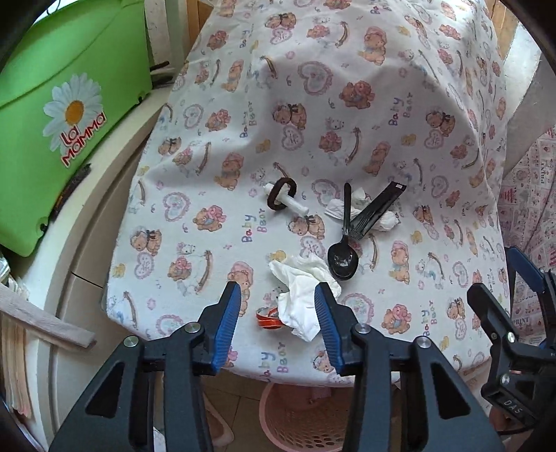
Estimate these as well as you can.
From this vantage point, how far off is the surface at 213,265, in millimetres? 187 millimetres
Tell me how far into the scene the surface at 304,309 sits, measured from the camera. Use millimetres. 153 millimetres
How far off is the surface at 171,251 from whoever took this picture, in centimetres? 19.0 centimetres
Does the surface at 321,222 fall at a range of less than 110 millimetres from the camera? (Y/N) N
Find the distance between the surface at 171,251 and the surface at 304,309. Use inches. 5.3 inches
